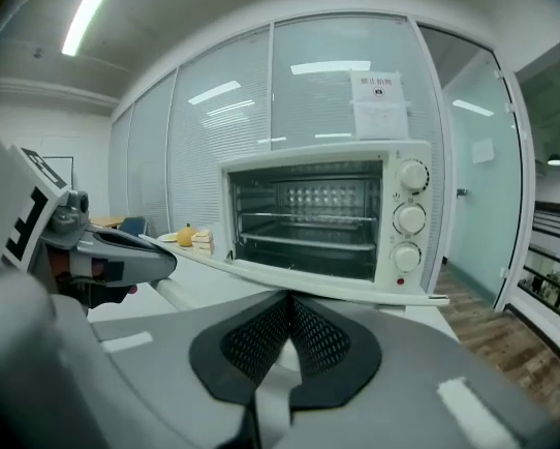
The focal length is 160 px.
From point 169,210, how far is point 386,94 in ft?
6.300

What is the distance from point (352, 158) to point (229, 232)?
0.300 m

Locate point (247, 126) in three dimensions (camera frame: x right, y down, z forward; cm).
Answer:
(-22.7, -64.8, 92.3)

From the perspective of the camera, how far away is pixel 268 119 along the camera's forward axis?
2.834 feet

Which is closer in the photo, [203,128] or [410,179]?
[410,179]

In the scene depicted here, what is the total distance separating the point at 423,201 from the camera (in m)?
0.172

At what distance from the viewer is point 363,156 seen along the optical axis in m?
0.208

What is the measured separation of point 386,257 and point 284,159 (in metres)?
0.241

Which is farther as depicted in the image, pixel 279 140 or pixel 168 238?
pixel 279 140

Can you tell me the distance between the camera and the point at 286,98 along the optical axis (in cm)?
80.3

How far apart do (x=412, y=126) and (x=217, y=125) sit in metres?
1.294

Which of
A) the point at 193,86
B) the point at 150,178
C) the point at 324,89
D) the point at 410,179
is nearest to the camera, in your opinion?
the point at 410,179

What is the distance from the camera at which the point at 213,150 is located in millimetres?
1046

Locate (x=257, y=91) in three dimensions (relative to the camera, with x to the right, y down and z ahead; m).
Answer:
(-0.168, -0.892, 0.845)

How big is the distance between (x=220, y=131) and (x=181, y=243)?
86.6 cm

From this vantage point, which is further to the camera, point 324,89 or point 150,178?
point 150,178

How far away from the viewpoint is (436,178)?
61.1 centimetres

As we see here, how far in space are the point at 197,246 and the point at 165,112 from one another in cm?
161.4

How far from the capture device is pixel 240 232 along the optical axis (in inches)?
15.19

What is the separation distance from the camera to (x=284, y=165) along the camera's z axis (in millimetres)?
273

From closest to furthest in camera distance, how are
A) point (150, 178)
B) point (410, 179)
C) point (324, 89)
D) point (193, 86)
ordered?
point (410, 179)
point (324, 89)
point (193, 86)
point (150, 178)

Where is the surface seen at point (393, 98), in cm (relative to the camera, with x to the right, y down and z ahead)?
(63.3, -71.4, 58.8)

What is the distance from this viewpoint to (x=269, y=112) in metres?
0.851
